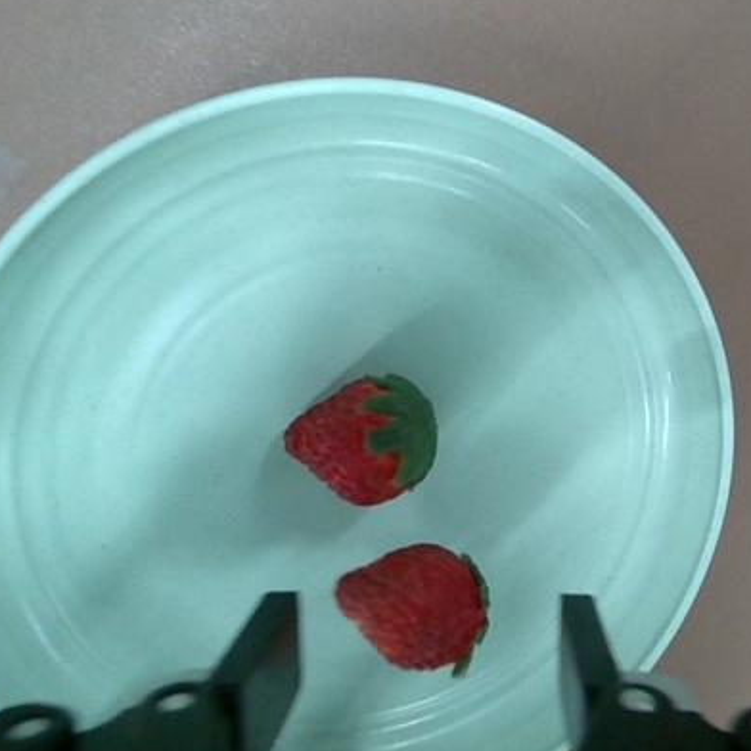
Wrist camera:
Width-wise, the red strawberry at pixel (364, 441) comes in at 3.2 cm.
The red strawberry at pixel (364, 441) is at a depth of 17.3 cm.
Measured from the camera, the plate is 18.3 cm away.
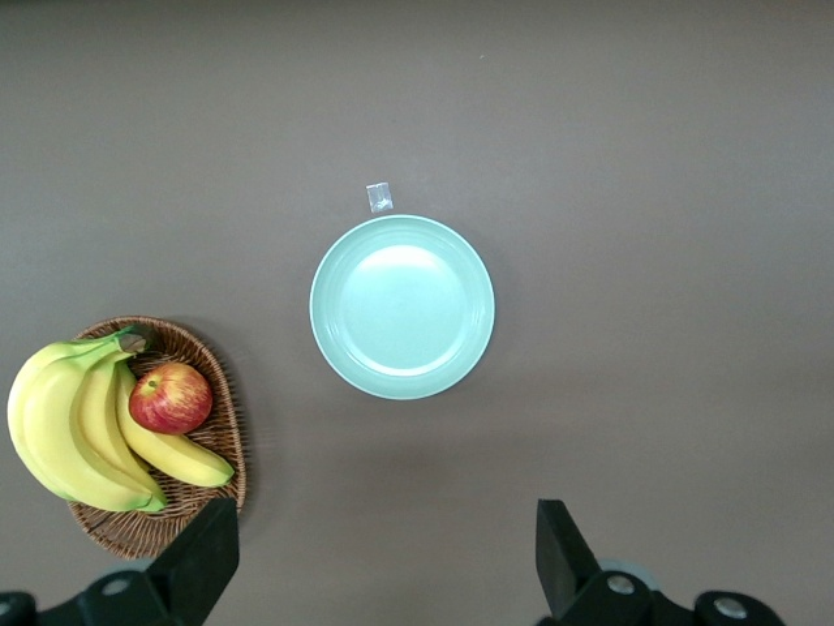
Width-wise, the plate at pixel (400, 294) comes in at 19.7 cm.
The red-yellow apple is at a depth of 50.1 cm.
Measured from the camera, the plate at pixel (400, 294) is 55.7 cm away.
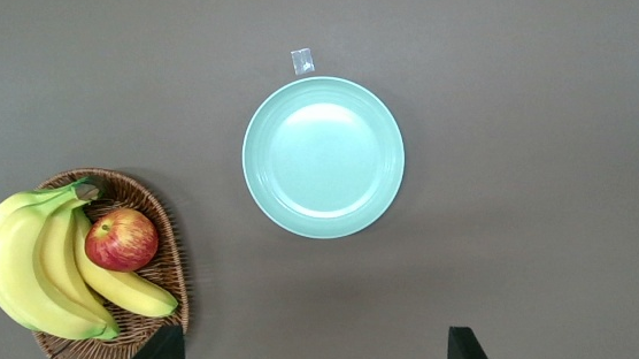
The plate at pixel (323, 145) is at a depth of 56.1 cm.
Measured from the camera, the red-yellow apple is 50.6 cm away.
